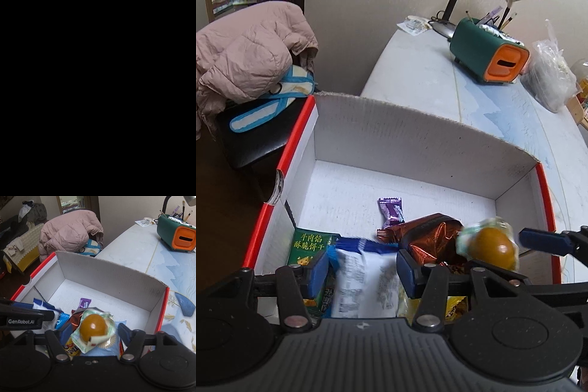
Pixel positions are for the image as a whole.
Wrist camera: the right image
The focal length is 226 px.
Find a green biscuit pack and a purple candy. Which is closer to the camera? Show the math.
Green biscuit pack: at (307, 246), depth ≈ 21.8 cm
Purple candy: at (391, 210), depth ≈ 26.3 cm
Comparison: 21.8 < 26.3
Closer: green biscuit pack
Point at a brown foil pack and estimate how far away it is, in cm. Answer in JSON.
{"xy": [428, 238], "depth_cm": 19.9}
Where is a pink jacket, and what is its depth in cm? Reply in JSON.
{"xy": [241, 60], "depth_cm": 53.3}
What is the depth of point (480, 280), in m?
0.08
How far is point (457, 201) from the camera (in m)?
0.29
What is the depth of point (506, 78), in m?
0.47
